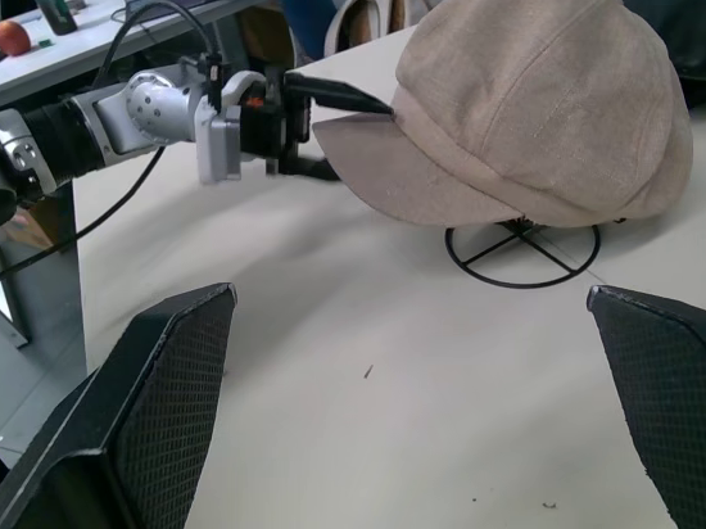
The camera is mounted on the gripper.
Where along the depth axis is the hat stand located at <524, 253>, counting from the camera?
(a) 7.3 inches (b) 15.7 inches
(b)
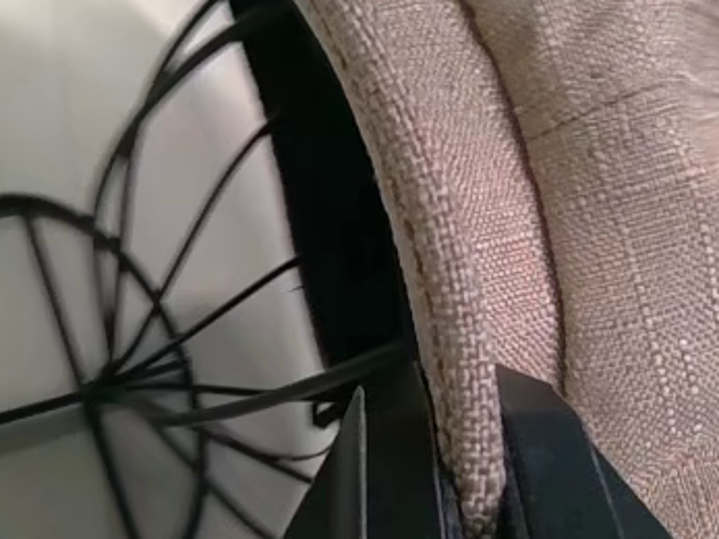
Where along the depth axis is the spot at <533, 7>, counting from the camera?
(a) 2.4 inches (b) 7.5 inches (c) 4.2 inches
(c)
